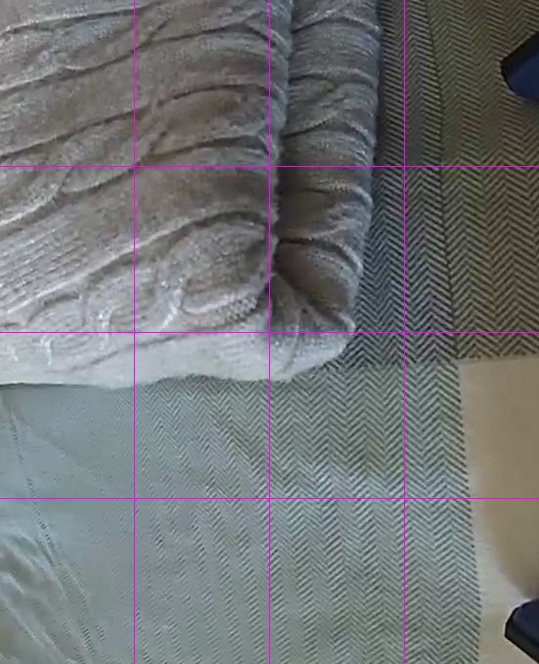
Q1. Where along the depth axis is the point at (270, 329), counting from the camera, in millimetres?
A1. About 93 mm.

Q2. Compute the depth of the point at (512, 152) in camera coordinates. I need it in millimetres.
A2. The camera is 105 mm from the point at (512, 152).

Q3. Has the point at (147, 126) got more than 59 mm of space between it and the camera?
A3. yes

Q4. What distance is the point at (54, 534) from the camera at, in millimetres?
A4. Close to 199 mm.

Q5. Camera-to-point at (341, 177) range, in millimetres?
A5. It's 113 mm away.

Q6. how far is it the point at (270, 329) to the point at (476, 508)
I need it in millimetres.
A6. About 54 mm apart.

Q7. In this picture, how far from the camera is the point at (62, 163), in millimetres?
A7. The depth is 96 mm.

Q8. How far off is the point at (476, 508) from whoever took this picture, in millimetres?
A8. It's about 107 mm away.

